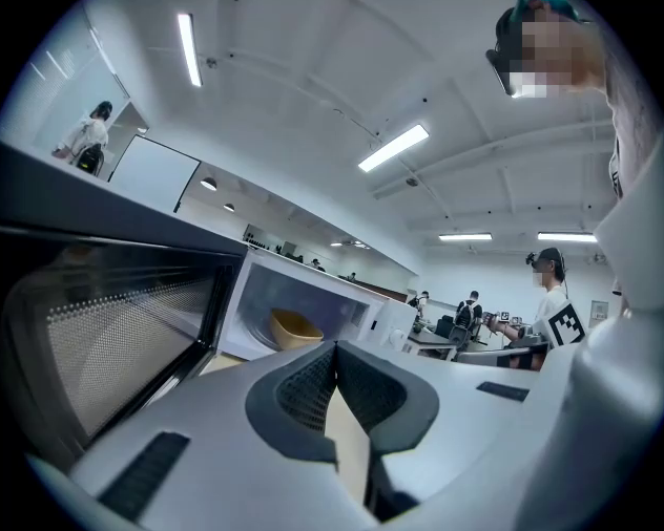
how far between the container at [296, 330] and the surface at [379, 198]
~3.84m
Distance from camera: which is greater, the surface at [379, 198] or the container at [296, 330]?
The surface at [379, 198] is further.
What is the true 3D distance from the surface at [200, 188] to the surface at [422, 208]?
Somewhere around 5.34m.
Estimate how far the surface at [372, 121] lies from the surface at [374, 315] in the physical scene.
The distance is about 3.03m.
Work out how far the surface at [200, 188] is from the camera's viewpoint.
Roughly 2.92m.
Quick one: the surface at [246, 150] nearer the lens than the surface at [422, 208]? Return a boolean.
true
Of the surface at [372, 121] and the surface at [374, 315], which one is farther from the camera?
It's the surface at [372, 121].
